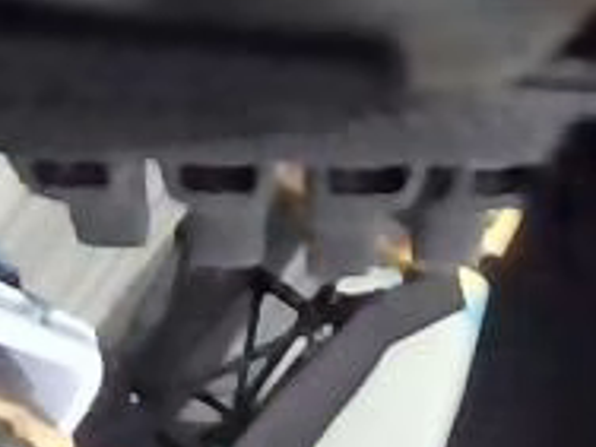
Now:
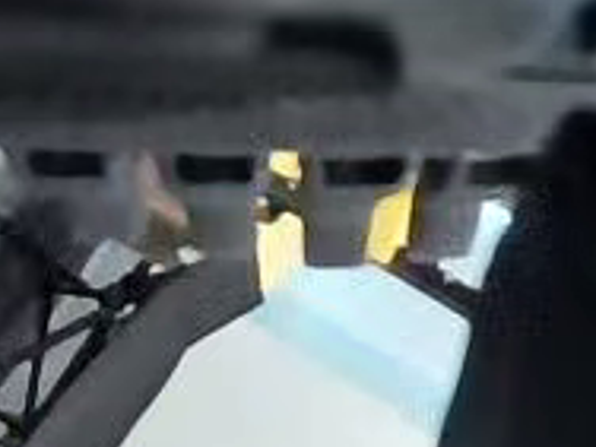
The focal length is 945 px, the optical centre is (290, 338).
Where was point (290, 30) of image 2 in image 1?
on the gripper
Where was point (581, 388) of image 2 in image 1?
on the gripper
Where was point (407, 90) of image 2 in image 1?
on the gripper
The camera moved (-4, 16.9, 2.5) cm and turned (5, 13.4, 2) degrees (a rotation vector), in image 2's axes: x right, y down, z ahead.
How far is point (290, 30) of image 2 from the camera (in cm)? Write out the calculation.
Match in image 1: it moves with the camera, so can't triangulate
Estimated depth ≈ 5.5 cm
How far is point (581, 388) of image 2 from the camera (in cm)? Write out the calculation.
Match in image 1: it moves with the camera, so can't triangulate
Estimated depth ≈ 5.5 cm
